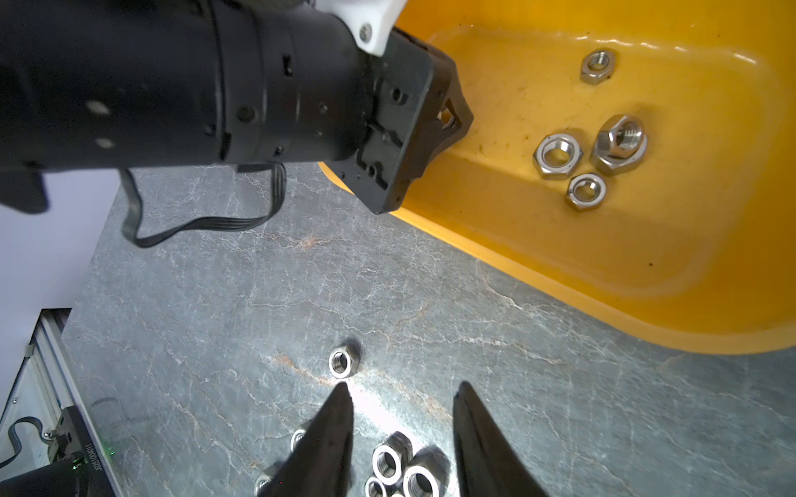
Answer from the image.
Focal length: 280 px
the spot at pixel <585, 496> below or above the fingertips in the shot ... below
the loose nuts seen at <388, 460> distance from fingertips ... 131 mm
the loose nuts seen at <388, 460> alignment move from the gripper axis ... left by 8 mm and down by 122 mm
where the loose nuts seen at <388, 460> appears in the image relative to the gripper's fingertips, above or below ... below
